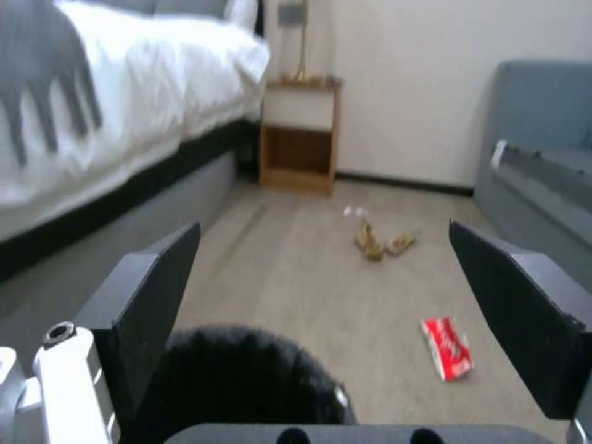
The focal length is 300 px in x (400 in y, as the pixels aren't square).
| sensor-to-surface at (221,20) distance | 152.9 cm |
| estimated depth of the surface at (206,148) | 118.8 cm |
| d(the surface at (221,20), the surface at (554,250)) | 157.5 cm |
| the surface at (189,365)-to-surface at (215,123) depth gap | 83.0 cm |
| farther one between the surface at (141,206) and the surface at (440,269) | The surface at (440,269) |
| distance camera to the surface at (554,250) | 95.1 cm |
